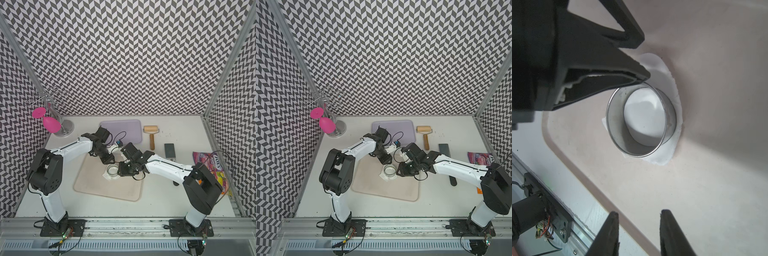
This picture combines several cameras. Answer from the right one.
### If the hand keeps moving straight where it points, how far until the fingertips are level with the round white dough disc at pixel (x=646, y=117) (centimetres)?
8.9

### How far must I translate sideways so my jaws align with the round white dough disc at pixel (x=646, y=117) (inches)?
right: 0.7

